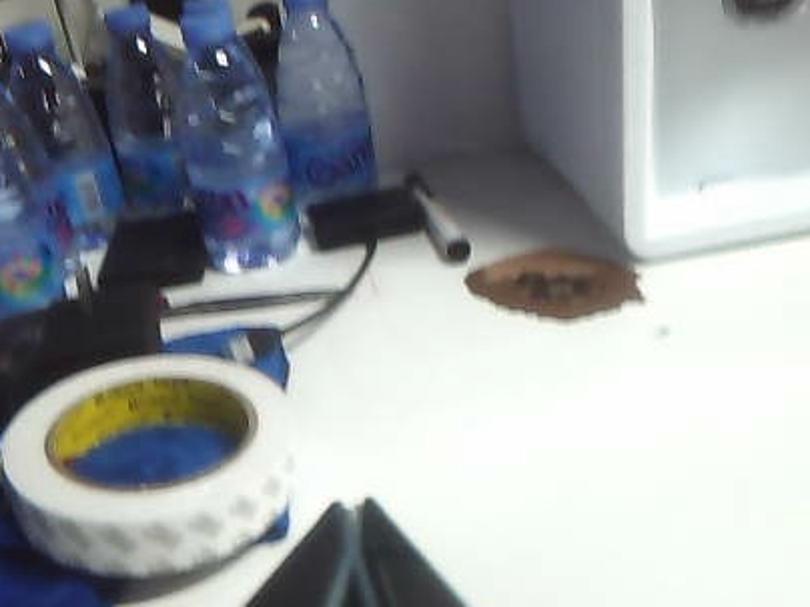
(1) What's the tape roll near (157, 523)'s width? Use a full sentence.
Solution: The tape roll near (157, 523) has a width of 11 centimeters.
